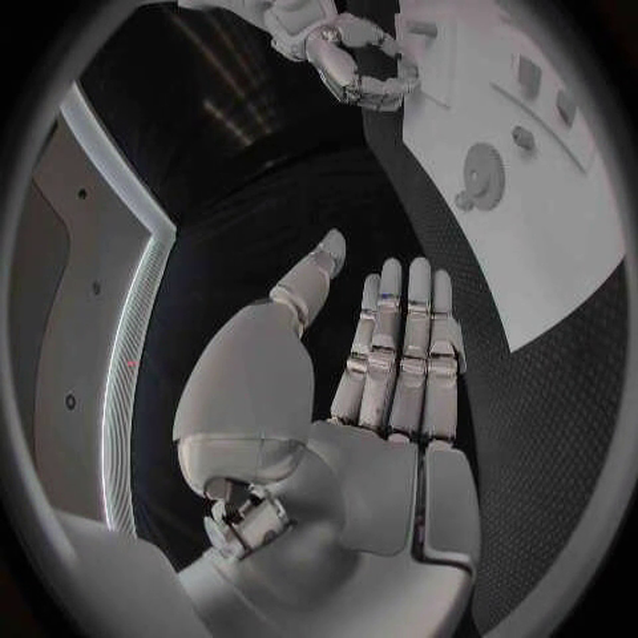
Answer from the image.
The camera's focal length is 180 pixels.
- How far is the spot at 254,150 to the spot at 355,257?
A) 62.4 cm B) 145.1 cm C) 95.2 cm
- C) 95.2 cm
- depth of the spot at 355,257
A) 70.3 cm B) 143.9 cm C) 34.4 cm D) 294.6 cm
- A) 70.3 cm
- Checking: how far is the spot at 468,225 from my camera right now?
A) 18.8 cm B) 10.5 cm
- A) 18.8 cm
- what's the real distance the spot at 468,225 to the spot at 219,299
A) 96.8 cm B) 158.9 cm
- A) 96.8 cm
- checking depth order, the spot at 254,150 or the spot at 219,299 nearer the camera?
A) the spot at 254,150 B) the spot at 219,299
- B) the spot at 219,299
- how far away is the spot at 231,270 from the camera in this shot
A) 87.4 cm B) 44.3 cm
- A) 87.4 cm
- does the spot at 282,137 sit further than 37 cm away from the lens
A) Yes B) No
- A) Yes
